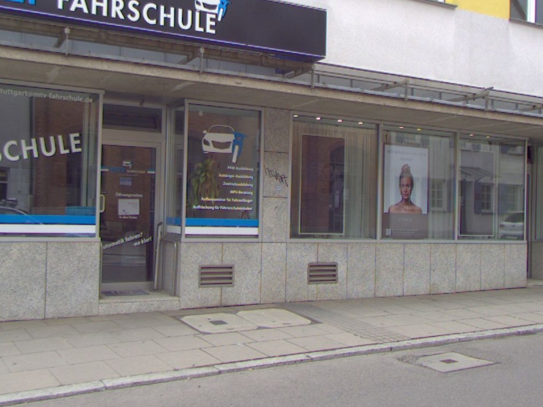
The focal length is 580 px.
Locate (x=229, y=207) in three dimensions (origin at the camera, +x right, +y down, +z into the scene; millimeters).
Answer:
(-665, 65, 9040)

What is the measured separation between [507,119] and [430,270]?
2.55 m

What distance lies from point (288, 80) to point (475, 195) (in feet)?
72.5

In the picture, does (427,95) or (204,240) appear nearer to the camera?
(204,240)

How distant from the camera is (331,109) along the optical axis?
28.8 feet

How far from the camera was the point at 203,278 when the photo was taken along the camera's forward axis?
7.80m

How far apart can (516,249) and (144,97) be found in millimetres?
7014

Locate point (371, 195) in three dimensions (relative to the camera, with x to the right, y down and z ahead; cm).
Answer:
(150, -11, 908)

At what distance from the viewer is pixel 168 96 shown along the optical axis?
798 centimetres

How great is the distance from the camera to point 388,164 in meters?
9.80

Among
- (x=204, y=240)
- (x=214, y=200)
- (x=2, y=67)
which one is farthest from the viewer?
(x=214, y=200)

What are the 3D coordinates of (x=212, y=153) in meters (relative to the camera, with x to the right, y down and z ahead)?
(-0.98, -0.80, 9.55)

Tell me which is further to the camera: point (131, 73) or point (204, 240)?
point (204, 240)

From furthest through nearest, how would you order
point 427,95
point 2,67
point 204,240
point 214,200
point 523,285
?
point 523,285
point 214,200
point 427,95
point 204,240
point 2,67

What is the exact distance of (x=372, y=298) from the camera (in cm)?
880

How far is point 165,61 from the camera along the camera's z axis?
6394mm

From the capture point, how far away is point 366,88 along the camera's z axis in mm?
7790

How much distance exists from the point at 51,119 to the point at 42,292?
5.46 m

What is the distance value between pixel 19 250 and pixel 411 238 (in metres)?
5.93

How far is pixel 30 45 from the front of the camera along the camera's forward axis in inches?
222

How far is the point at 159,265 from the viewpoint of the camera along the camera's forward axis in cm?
812

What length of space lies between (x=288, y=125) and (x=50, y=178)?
6295 millimetres

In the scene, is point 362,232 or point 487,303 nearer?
point 487,303
